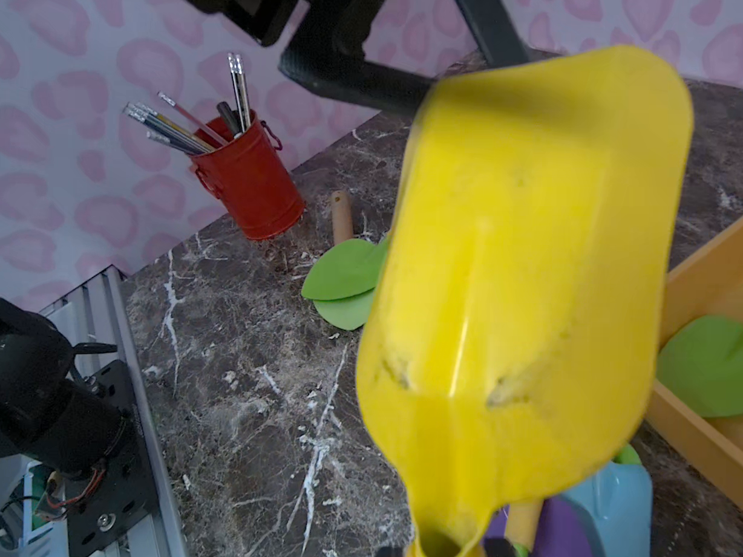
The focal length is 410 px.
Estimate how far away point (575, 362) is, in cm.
7.3
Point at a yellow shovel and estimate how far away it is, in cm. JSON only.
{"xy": [510, 345], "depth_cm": 7.4}
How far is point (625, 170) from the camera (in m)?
0.081
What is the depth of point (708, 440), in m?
0.207
